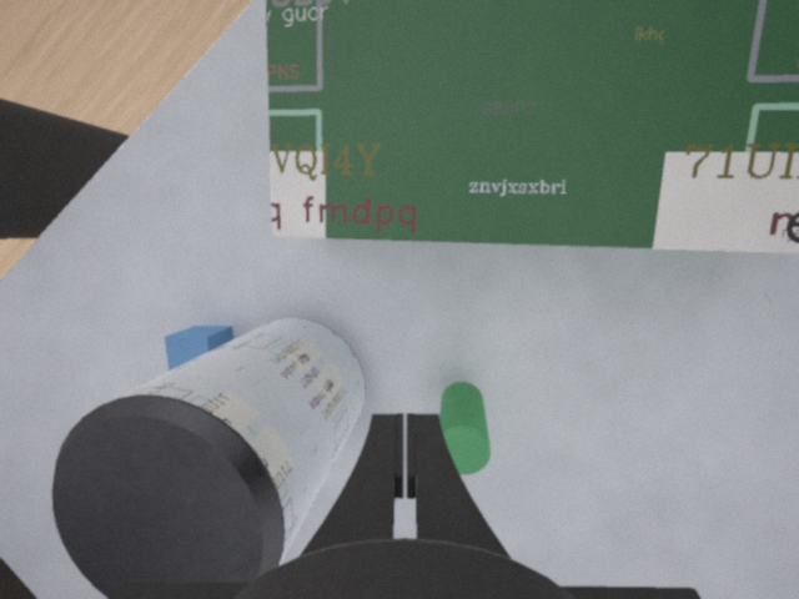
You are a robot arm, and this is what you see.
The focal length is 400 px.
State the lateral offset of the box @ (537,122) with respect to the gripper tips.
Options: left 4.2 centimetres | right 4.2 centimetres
right 4.2 centimetres
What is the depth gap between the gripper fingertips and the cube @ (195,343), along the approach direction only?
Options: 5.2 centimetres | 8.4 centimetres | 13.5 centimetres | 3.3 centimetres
8.4 centimetres
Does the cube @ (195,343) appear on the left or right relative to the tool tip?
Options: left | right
left
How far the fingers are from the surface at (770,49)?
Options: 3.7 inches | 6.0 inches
6.0 inches
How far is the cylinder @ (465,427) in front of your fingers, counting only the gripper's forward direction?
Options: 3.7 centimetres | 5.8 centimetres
3.7 centimetres
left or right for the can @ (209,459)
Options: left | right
left
